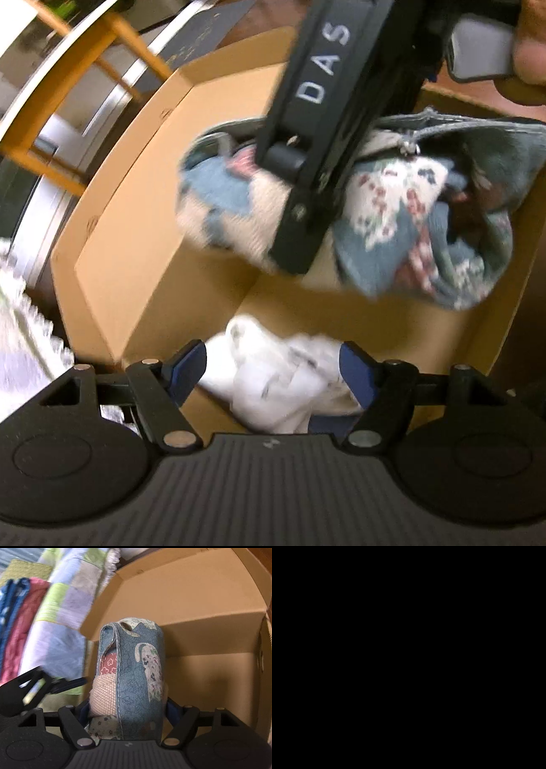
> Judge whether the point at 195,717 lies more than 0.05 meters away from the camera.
Yes.
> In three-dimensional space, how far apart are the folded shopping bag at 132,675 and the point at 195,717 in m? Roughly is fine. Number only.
0.05
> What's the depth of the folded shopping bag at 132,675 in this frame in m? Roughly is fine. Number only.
0.11
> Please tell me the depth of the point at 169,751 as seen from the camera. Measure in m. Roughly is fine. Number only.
0.05
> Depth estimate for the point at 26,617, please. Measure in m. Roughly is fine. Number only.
0.39
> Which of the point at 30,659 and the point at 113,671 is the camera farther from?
point at 30,659
